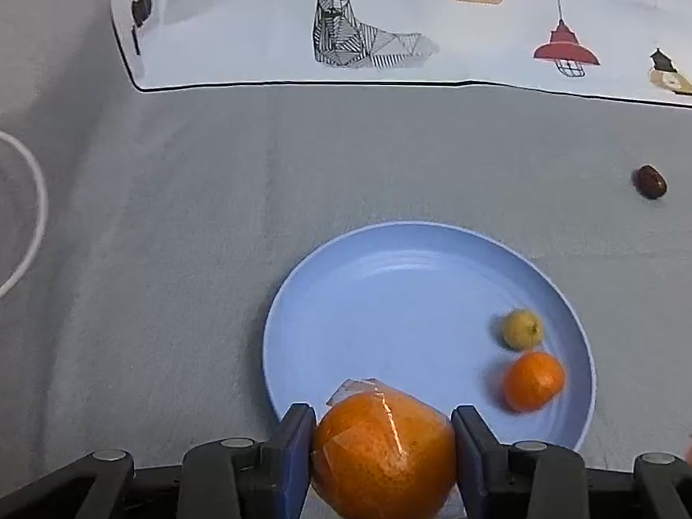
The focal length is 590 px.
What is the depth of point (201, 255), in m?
0.383
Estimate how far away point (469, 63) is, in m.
0.557
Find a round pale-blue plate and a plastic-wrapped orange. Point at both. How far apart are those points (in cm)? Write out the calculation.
Round pale-blue plate: pixel (389, 303), depth ≈ 37.0 cm
Plastic-wrapped orange: pixel (385, 462), depth ≈ 12.0 cm
Offset in the image plane ≈ 2.3 cm
Depth offset = 37.0 - 12.0 = 25.0 cm
Straight-line distance = √(offset in the image plane² + depth offset²) = √(2.3² + 25.0²) = 25.1 cm
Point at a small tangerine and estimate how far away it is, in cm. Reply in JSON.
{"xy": [532, 379], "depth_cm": 32.3}
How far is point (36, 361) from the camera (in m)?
0.280
